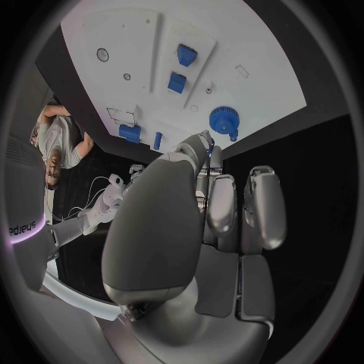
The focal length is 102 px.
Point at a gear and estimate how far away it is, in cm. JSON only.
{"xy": [222, 121], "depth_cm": 16.6}
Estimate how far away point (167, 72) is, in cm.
11.3
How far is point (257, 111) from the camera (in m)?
0.138
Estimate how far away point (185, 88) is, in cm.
13.3
